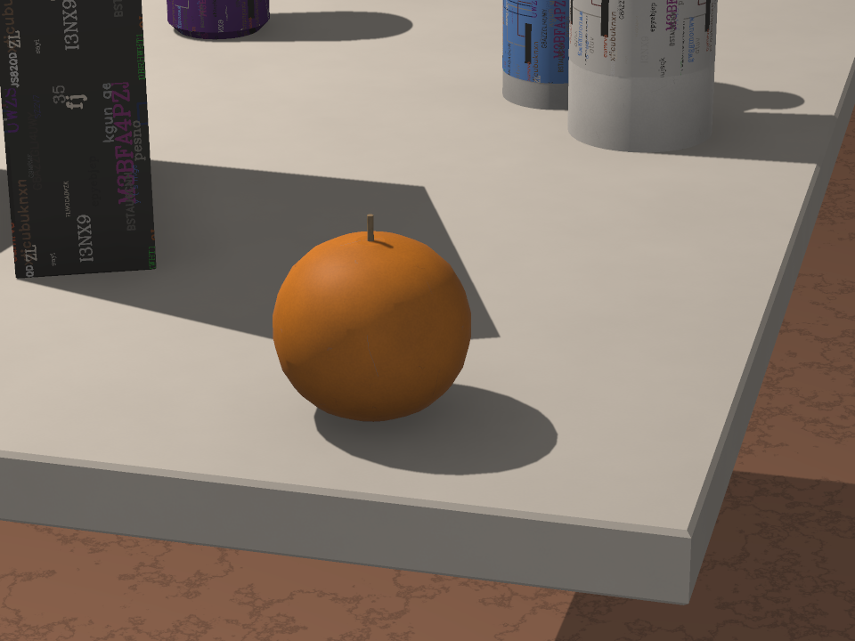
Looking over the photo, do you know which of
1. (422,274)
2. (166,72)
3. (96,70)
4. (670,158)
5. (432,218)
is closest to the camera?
(422,274)

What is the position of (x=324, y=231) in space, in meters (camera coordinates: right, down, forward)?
(-0.048, -0.042, 1.093)

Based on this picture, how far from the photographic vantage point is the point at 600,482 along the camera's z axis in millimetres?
848

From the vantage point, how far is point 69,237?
40.75 inches

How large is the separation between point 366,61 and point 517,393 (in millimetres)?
472

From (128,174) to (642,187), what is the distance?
26.5 centimetres

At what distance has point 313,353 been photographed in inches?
34.05

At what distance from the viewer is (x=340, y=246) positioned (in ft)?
2.884

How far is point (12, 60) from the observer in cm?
100.0

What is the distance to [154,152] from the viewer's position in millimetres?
1201

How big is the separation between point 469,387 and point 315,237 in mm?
185

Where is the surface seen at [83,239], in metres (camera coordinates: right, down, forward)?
(-0.153, -0.036, 1.036)

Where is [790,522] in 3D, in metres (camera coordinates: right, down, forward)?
(0.405, 0.225, 2.599)

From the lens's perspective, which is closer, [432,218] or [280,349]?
[280,349]

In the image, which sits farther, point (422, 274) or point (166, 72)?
point (166, 72)

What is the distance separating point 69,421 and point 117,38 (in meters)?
0.192

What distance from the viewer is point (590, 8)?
1181 millimetres

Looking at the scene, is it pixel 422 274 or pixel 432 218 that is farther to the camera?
pixel 432 218

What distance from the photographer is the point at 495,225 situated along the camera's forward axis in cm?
109.8

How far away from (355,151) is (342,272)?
0.342 m

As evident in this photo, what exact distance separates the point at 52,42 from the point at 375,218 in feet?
0.616

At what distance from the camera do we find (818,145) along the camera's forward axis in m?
1.204

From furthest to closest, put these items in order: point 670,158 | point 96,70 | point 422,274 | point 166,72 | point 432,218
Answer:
point 166,72 → point 670,158 → point 432,218 → point 96,70 → point 422,274
